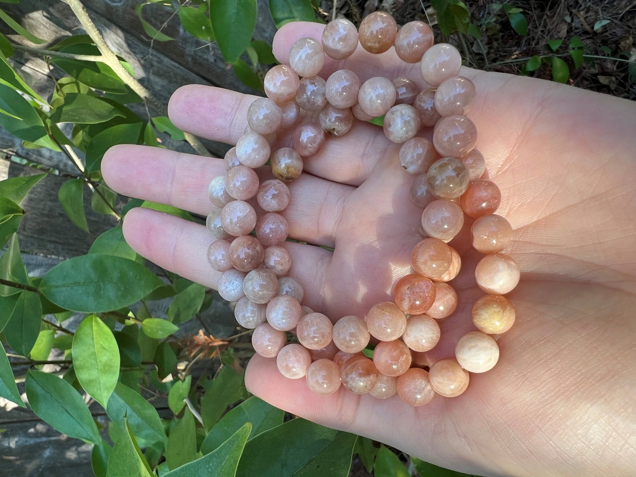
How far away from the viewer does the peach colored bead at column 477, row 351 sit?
13.2 cm

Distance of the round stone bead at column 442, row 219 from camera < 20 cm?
yes

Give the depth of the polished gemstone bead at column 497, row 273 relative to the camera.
13.6 cm

